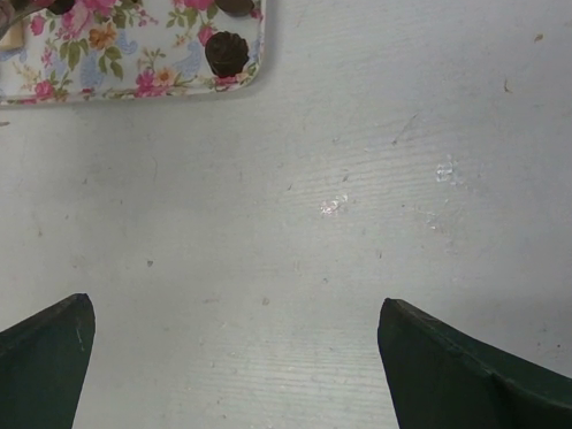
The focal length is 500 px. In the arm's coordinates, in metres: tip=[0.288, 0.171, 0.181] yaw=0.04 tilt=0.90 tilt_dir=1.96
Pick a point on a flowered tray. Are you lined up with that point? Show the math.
Flowered tray: at (117, 50)
Spot straight below the gripper: (352, 262)
Gap right in the picture ~ -0.174 m
Gap up in the picture ~ 0.154 m
Picture right, in the arm's axes = (cos(yaw), sin(yaw)) = (cos(0.04), sin(0.04)) = (0.999, 0.040)
Picture up, in the arm's axes = (-sin(yaw), cos(yaw)) = (-0.040, 0.999)
Move = gap right * picture right + gap up * picture up = -0.174 * (0.999, 0.040) + 0.154 * (-0.040, 0.999) = (-0.180, 0.147) m
New position = tip + move = (0.288, 0.171) + (-0.180, 0.147) = (0.108, 0.318) m
Distance to move = sqrt((-0.180)**2 + 0.147**2) = 0.232 m
Lined up (within 0.02 m)? 0.232 >= 0.02, so no
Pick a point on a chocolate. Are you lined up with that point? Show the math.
Chocolate: at (226, 48)
Spot straight below the gripper: (352, 262)
Gap right in the picture ~ -0.080 m
Gap up in the picture ~ 0.139 m
Picture right, in the arm's axes = (cos(yaw), sin(yaw)) = (cos(0.04), sin(0.04)) = (0.999, 0.040)
Picture up, in the arm's axes = (-sin(yaw), cos(yaw)) = (-0.040, 0.999)
Move = gap right * picture right + gap up * picture up = -0.080 * (0.999, 0.040) + 0.139 * (-0.040, 0.999) = (-0.085, 0.136) m
New position = tip + move = (0.288, 0.171) + (-0.085, 0.136) = (0.203, 0.307) m
Distance to move = sqrt((-0.085)**2 + 0.136**2) = 0.160 m
Lined up (within 0.02 m)? 0.160 >= 0.02, so no
